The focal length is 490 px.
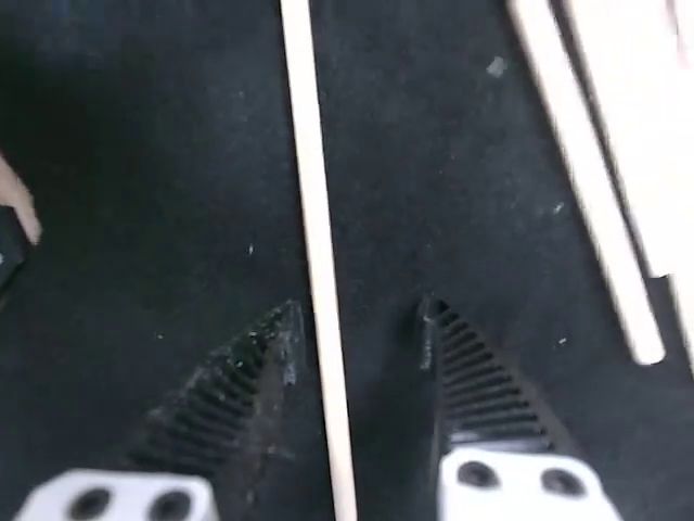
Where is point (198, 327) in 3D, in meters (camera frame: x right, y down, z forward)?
(-0.036, 0.019, 0.124)

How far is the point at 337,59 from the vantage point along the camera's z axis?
0.11m

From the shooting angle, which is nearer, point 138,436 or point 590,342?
point 138,436

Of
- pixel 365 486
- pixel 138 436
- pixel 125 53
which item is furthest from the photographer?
pixel 365 486

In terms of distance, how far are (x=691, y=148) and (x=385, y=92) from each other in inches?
2.99

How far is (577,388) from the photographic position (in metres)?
0.13

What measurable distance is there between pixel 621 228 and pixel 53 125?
0.454 feet

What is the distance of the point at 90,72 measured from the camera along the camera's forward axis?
113 millimetres

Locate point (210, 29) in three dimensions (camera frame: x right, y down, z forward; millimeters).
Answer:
(-29, -51, 112)

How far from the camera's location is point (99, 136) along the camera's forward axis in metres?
0.12

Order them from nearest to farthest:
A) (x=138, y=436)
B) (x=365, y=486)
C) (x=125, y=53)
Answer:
(x=138, y=436)
(x=125, y=53)
(x=365, y=486)

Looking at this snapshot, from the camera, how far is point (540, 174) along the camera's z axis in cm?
12.0

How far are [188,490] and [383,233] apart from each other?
0.232 feet

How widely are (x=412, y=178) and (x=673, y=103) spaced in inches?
2.55

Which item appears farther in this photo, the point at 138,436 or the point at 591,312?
the point at 591,312

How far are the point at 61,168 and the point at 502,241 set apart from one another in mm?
107

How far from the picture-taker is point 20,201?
0.12 m

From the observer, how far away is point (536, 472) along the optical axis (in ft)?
0.25

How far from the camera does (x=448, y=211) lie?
12.1 centimetres

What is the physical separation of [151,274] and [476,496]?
88 mm

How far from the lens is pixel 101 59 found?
112 mm

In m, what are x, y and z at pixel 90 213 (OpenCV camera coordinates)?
(-0.060, -0.010, 0.118)
